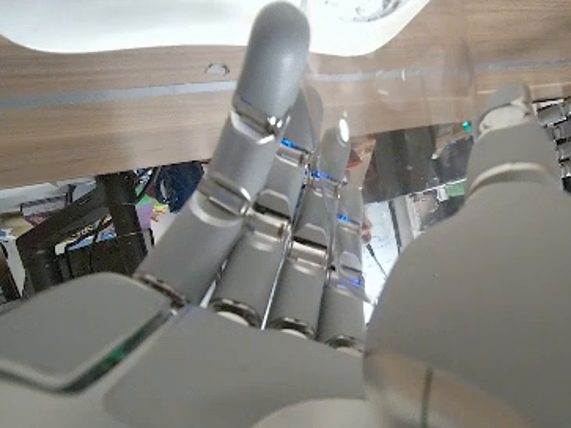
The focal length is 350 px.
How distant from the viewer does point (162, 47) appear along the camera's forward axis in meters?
0.252

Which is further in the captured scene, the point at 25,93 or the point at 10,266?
the point at 10,266

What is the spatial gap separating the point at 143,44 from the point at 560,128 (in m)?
0.408

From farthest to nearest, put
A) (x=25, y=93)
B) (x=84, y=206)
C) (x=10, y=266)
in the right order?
1. (x=10, y=266)
2. (x=84, y=206)
3. (x=25, y=93)

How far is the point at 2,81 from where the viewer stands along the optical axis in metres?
0.262

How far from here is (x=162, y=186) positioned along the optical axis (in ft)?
2.466

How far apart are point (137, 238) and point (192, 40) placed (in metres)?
0.450

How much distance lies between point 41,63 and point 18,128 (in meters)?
0.112

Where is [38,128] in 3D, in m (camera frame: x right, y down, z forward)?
(-0.197, -0.062, 0.343)

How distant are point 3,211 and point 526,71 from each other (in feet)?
3.623

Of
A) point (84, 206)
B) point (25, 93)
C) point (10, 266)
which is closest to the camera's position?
point (25, 93)

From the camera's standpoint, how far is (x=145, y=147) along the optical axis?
1.488 feet

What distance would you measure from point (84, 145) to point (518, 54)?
483 millimetres

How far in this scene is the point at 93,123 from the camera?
1.161 feet

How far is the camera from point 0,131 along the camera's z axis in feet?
1.101

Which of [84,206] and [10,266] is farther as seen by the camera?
[10,266]

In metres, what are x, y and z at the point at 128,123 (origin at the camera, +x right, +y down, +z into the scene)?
(-0.139, -0.075, 0.369)

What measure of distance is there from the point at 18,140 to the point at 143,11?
0.801 feet

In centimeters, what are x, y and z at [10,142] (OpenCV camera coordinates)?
(-23.0, -5.4, 36.3)

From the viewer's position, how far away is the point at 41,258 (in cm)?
71.7

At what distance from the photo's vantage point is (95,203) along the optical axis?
0.604 m

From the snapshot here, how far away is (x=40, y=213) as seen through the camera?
926 mm
